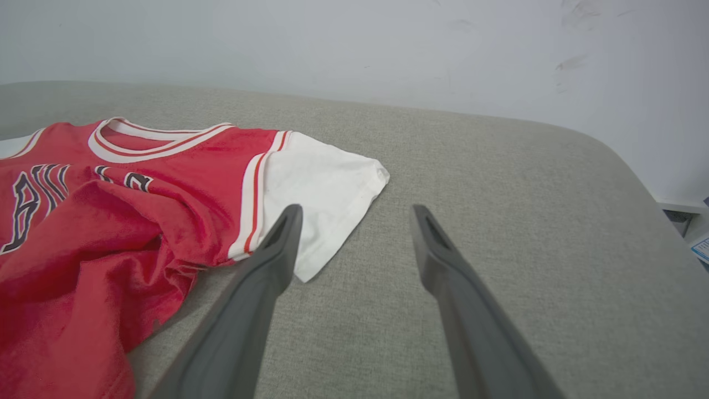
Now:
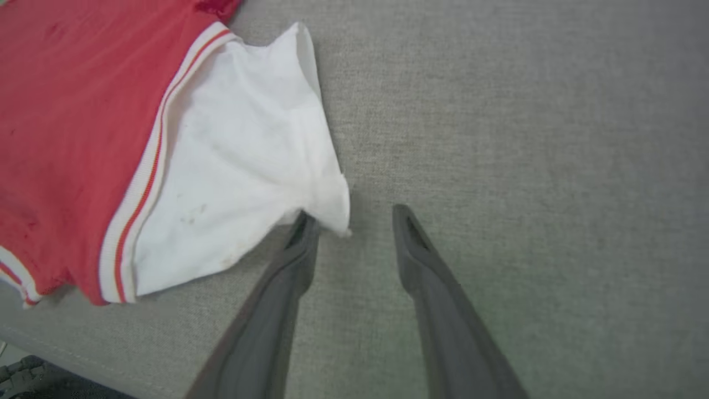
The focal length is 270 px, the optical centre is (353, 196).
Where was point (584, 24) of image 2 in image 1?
[571, 352]
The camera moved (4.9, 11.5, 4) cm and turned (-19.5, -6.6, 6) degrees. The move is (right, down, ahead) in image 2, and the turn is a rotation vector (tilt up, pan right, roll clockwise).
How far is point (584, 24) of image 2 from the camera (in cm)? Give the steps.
In image 1: (571, 352)
Lens distortion: too large to triangulate
Depth by eye ≈ 13.2 cm
